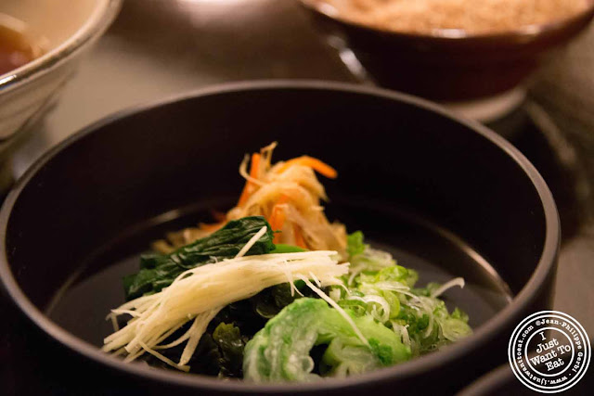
**Question:** The shredded carrot at (312,165) width?
**Answer:** 0.3 centimetres.

**Question:** If you stretched a string from the spinach leaf at (198,255) straight to the green leafy vegetable at (310,333), how long would it be?
**Answer:** 4.7 centimetres.

**Question:** As seen in the photo, which lies farther from the camera: the green leafy vegetable at (310,333) or the shredded carrot at (312,165)?
**Answer:** The shredded carrot.

